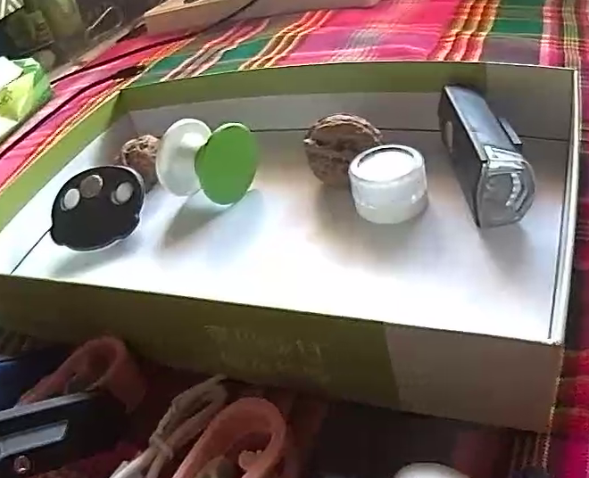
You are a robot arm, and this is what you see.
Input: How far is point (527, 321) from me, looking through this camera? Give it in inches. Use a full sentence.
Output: Relative to the camera, point (527, 321) sits at a depth of 5.7 in.
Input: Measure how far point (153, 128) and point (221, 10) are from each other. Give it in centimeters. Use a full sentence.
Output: Measured point to point, point (153, 128) and point (221, 10) are 24.7 cm apart.
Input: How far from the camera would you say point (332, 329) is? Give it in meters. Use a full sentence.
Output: Point (332, 329) has a depth from the camera of 0.120 m.
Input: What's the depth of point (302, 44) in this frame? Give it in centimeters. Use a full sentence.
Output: The estimated depth of point (302, 44) from the camera is 37.8 cm.
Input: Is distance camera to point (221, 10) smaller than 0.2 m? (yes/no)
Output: no
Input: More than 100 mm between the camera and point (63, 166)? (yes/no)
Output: yes
